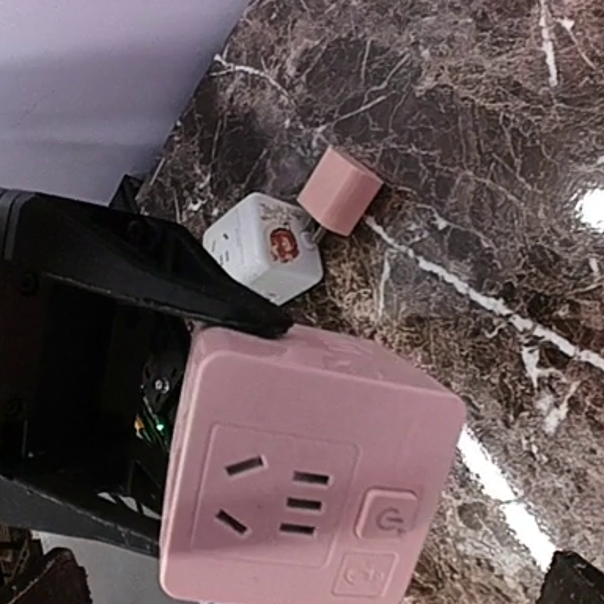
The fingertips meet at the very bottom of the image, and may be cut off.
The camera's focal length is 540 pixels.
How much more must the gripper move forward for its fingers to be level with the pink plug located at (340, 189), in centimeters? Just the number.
26.1

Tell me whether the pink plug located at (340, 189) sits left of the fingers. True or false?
False

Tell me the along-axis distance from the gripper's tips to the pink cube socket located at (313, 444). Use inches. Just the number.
0.9

